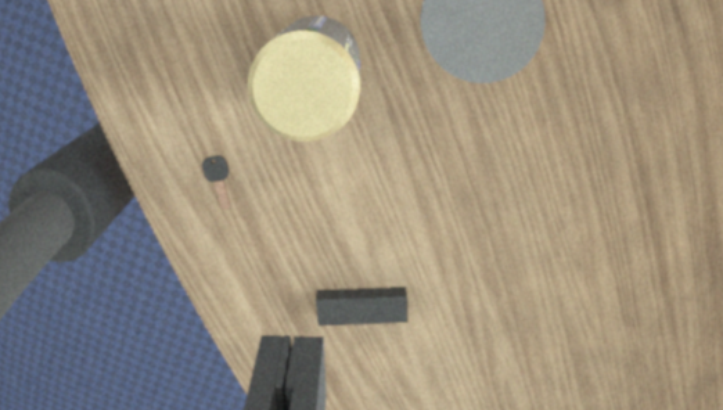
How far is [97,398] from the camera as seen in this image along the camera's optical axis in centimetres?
148.9

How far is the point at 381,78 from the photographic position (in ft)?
1.52

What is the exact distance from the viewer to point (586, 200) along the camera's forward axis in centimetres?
50.3

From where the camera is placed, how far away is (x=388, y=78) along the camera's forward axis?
0.46 m

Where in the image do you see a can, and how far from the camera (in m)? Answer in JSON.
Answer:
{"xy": [306, 79], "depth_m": 0.342}

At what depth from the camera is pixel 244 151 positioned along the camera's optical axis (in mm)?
486

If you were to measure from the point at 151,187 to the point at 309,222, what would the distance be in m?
0.14

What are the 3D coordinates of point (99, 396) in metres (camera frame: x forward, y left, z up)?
(1.487, 0.706, -0.526)

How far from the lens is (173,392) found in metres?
1.47

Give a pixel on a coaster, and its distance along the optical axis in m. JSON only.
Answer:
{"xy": [482, 20], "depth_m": 0.442}

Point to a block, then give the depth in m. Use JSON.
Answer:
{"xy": [362, 306], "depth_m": 0.521}

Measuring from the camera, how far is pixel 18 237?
403 millimetres

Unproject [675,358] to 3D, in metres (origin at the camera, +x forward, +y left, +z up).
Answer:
(0.574, -0.331, -0.168)

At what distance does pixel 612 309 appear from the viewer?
1.795 ft

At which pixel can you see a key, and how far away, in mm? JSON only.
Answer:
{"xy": [218, 176], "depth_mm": 491}

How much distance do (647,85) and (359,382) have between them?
1.248ft
